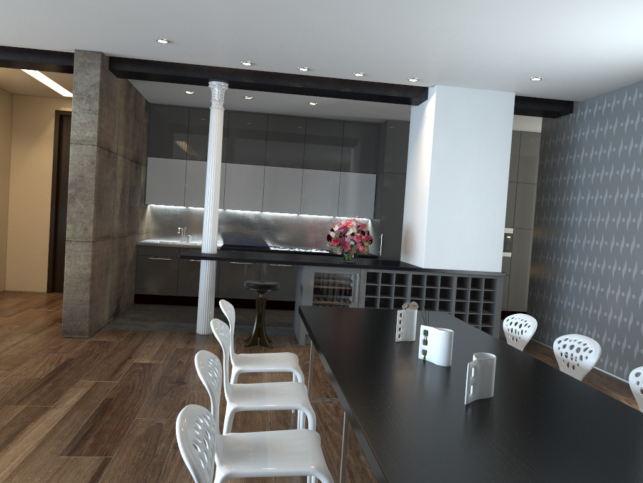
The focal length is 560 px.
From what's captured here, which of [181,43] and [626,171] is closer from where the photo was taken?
[181,43]

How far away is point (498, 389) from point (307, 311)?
6.27ft

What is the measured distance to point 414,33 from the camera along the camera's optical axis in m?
4.59

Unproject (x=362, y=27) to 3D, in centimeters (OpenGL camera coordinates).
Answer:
(34, 174, -454)

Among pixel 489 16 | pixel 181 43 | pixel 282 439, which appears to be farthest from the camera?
pixel 181 43

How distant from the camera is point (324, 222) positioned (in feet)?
30.3

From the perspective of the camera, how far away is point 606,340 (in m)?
5.87

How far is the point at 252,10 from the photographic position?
4316mm

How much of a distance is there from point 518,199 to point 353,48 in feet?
15.7

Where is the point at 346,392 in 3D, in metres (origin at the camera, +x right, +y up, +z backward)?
(0.10, -0.61, -2.25)

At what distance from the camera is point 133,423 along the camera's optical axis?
367 centimetres

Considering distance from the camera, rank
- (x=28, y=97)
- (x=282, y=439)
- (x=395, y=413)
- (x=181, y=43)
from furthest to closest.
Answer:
(x=28, y=97) > (x=181, y=43) > (x=282, y=439) > (x=395, y=413)

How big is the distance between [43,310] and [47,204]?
205 cm

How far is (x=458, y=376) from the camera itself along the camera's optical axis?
2.60 m

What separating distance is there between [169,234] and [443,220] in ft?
15.2

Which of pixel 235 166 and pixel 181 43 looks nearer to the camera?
pixel 181 43

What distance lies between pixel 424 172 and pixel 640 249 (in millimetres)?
2364

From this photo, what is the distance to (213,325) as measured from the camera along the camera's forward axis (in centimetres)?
293

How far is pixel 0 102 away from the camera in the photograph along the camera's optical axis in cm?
803

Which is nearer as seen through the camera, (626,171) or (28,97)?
(626,171)

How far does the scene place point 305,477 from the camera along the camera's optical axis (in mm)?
3070

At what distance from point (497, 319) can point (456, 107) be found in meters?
2.49

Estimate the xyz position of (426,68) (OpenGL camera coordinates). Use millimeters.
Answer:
(1056, 1740, -5623)
